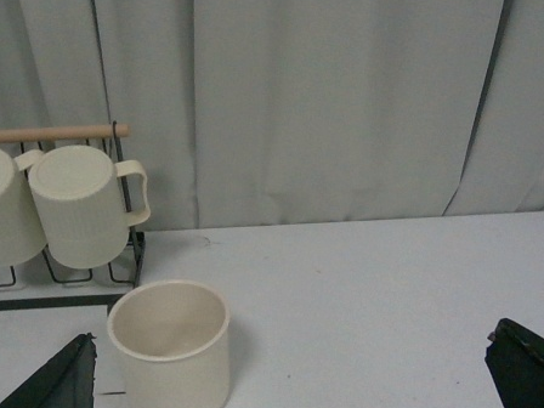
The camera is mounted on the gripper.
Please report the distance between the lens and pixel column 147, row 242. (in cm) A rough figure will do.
63 cm
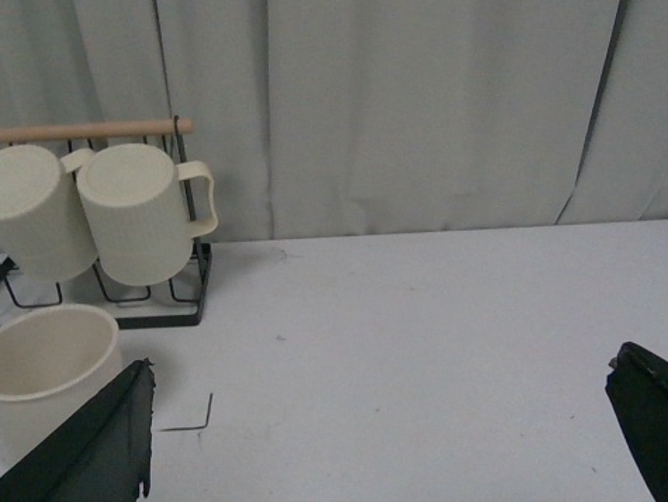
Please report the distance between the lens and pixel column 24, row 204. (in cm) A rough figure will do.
41 cm
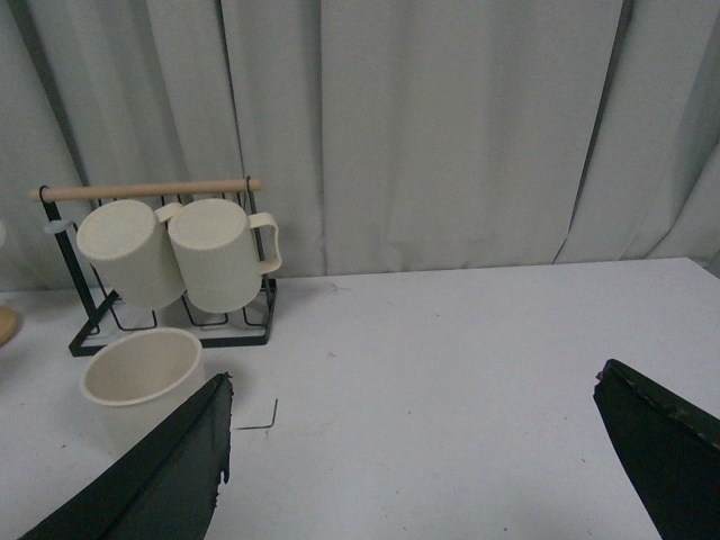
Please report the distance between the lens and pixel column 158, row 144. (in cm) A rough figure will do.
53 cm
